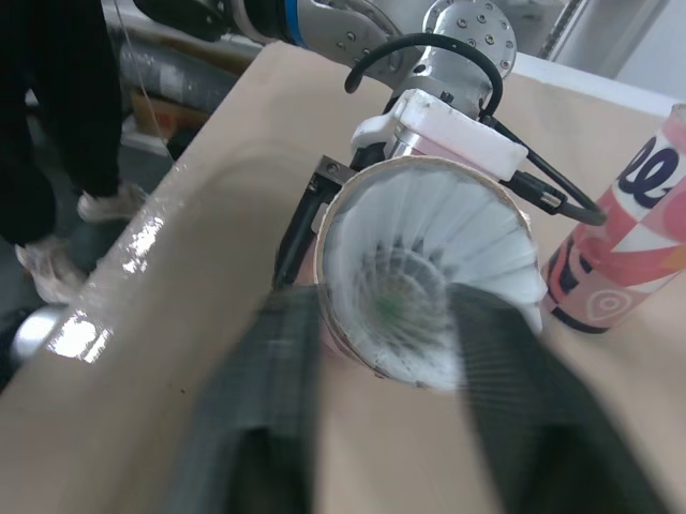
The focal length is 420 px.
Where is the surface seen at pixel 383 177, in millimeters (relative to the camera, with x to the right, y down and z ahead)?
(11, -24, 127)

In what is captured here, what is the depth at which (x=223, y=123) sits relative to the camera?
0.371 meters

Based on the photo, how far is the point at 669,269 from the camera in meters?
0.240

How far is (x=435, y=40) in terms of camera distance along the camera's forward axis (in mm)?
213

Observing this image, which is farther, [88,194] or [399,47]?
[88,194]

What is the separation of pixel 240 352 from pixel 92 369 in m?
0.179

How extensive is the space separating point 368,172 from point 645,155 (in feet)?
0.645

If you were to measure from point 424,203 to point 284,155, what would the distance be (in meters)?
0.251

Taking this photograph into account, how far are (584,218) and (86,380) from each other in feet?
0.794

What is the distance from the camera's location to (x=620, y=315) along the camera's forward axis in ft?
0.902

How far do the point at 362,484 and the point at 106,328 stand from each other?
0.501 feet

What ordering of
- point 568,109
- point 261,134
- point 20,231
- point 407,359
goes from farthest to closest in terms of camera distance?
point 20,231, point 568,109, point 261,134, point 407,359

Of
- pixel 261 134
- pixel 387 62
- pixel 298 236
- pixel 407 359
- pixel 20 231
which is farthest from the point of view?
pixel 20 231

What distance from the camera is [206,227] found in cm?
28.4

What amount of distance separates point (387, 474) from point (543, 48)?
1.115 m

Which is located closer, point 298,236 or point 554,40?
point 298,236

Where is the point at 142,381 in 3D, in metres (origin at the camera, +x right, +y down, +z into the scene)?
(-0.100, 0.061, 0.205)

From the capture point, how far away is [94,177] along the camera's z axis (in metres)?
0.938

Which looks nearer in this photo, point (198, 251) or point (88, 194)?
point (198, 251)

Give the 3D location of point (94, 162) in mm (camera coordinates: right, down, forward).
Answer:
(-557, -213, 923)

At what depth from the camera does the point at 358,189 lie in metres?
0.126

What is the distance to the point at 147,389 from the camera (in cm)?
20.3

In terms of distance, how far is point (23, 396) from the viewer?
189 mm
